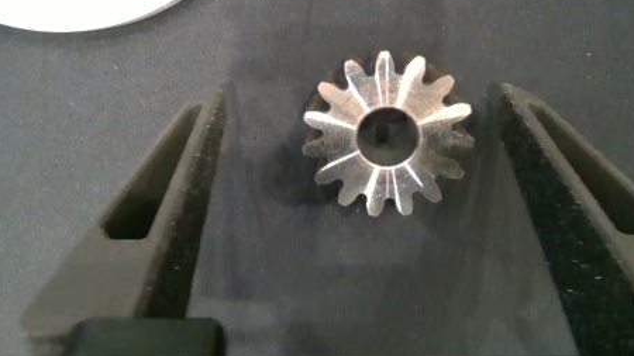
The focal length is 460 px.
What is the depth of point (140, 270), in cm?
7.0
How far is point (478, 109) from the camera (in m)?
0.134
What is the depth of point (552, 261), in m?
0.094
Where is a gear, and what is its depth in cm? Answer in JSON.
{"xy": [386, 142], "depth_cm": 12.9}
